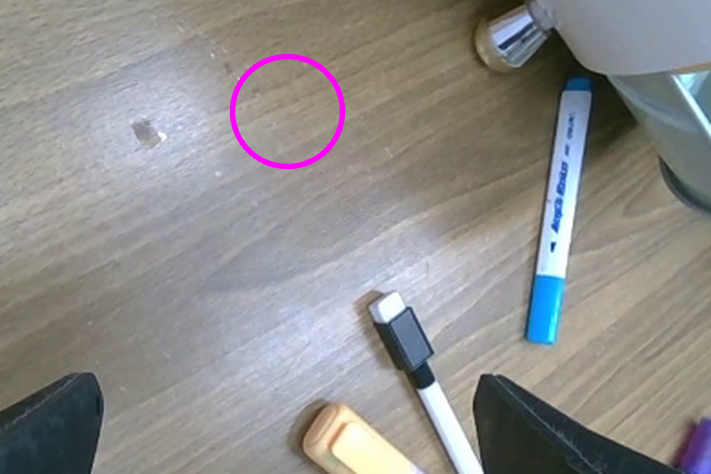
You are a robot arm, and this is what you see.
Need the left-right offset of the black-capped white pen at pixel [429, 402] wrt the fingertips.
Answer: The side-to-side move that centers the gripper on the black-capped white pen at pixel [429, 402] is 0.053 m to the right.
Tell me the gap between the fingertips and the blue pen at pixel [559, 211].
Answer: The gap between the jaw tips and the blue pen at pixel [559, 211] is about 0.214 m.
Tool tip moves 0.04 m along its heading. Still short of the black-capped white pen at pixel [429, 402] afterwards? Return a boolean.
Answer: True
